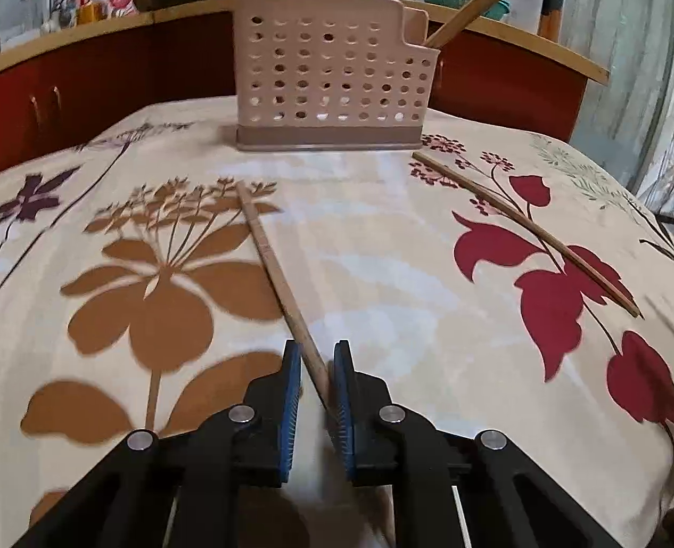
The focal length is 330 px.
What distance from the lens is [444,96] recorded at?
60.7cm

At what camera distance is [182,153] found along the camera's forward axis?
0.866 ft

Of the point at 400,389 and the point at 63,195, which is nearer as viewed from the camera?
the point at 400,389

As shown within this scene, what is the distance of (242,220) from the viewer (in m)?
0.20

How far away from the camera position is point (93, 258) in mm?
159

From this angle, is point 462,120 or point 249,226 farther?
point 462,120

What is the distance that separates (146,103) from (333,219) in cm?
86.2

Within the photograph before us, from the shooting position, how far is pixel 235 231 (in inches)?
7.37

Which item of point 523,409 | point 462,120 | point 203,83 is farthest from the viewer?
point 203,83

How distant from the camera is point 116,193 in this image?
21.1cm

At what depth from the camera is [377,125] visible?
0.28 m

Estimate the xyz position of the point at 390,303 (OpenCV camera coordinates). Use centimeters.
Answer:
(2.6, 1.4, 15.9)

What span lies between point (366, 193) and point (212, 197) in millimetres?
109

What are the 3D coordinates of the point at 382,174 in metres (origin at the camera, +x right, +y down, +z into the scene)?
(0.038, -0.081, 0.257)

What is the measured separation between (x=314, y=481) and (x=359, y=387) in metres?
0.04

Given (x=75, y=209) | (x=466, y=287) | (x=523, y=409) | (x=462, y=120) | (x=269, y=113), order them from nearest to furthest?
(x=523, y=409), (x=466, y=287), (x=75, y=209), (x=269, y=113), (x=462, y=120)

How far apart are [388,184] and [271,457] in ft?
0.72

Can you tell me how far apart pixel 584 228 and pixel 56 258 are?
0.43m

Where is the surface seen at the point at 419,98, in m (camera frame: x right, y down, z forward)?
(0.081, -0.165, 0.273)

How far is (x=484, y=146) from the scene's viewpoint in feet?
1.16

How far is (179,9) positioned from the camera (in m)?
0.56

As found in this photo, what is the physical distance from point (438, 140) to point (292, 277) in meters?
0.27

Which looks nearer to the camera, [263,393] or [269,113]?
[263,393]
